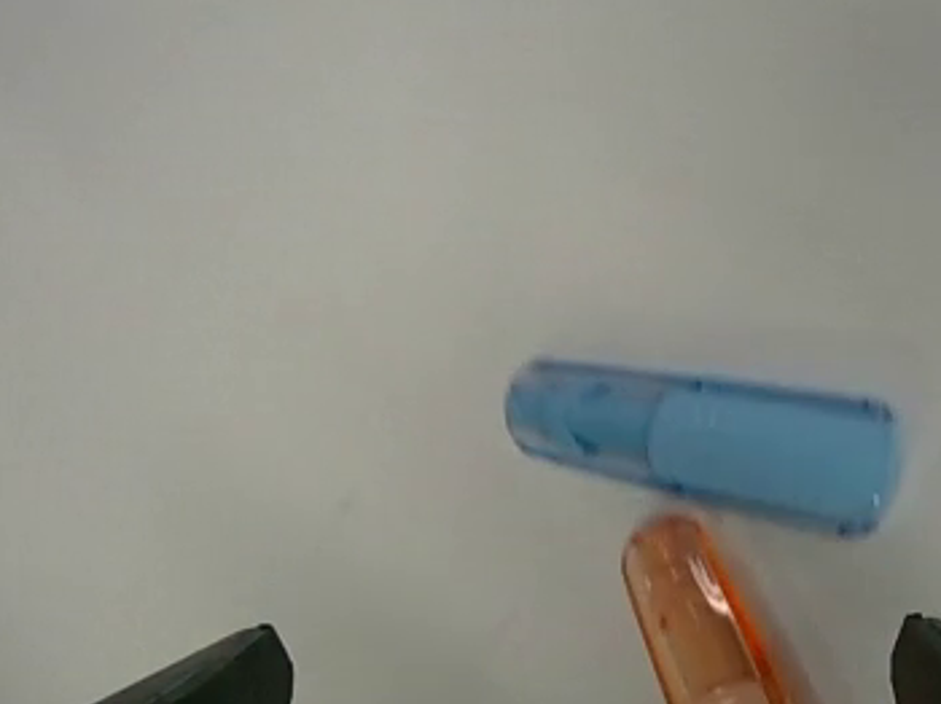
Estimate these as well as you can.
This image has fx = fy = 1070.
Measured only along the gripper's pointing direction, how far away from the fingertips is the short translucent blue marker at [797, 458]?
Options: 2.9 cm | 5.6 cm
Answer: 5.6 cm
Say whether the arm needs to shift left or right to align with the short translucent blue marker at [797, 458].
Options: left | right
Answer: right
